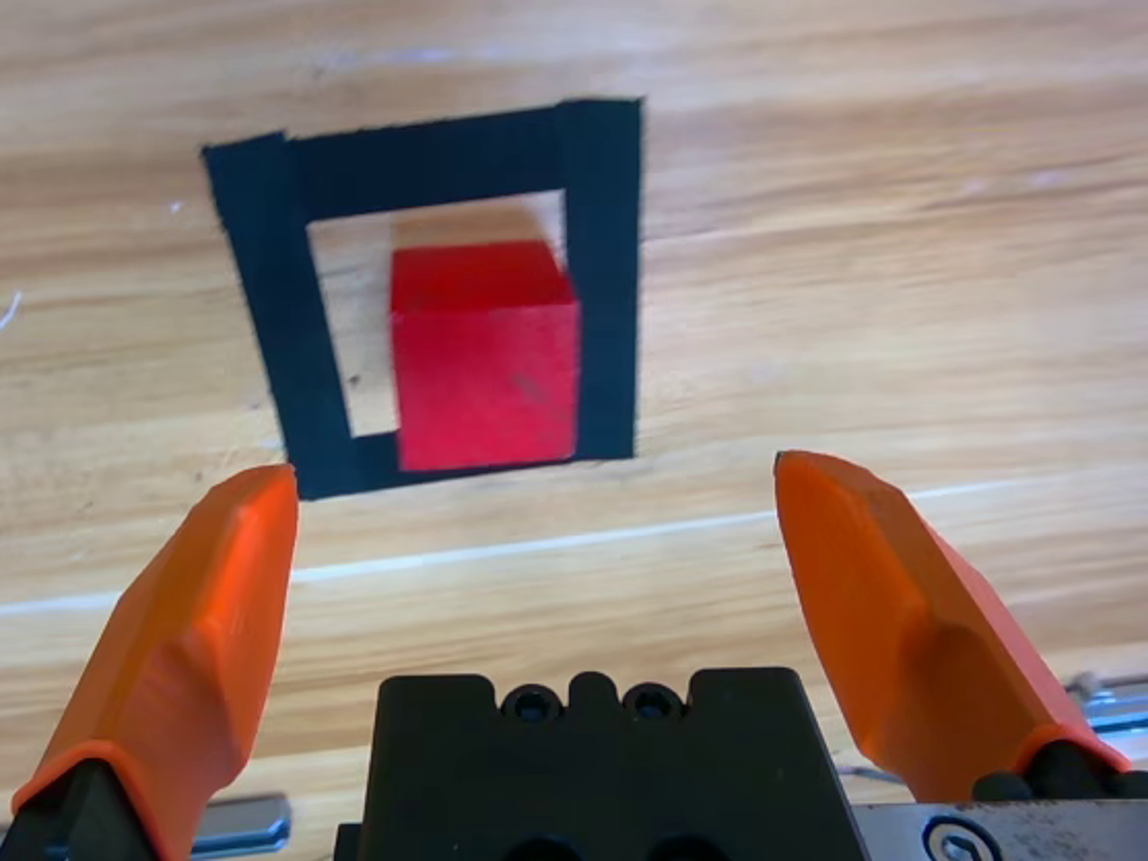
the black tape square near <268, 250> depth value ... 7.8 in
Euclidean the red cube near <479, 351>–the black tape square near <268, 250> ... 2.5 in
the red cube near <479, 351> width estimate ... 1.5 in
